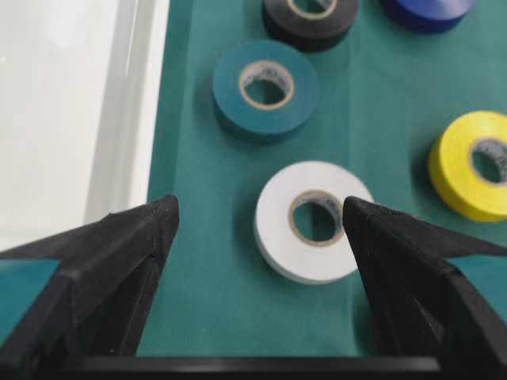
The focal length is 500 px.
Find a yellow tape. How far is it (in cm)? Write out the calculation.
Position in the image: (478, 198)
Opposite edges: (468, 114), (468, 217)
Size in the image = 217 - 114 = 103 px
True size ≈ 7.1 cm
Depth = focal length * true size / size in the image = 500 * 7.1 / 103 = 34.5 cm
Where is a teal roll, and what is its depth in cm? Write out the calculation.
Position in the image: (261, 59)
Opposite edges: (213, 90), (318, 90)
Size in the image = 318 - 213 = 105 px
True size ≈ 7.1 cm
Depth = focal length * true size / size in the image = 500 * 7.1 / 105 = 33.8 cm
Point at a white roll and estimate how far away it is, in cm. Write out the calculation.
Position in the image: (306, 261)
Opposite edges: (295, 280), (324, 162)
Size in the image = sqrt((324 - 295)^2 + (280 - 162)^2) = 122 px
True size ≈ 7.6 cm
Depth = focal length * true size / size in the image = 500 * 7.6 / 122 = 31.1 cm
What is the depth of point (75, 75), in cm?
34.1
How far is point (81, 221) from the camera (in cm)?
30.8
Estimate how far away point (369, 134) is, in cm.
35.1
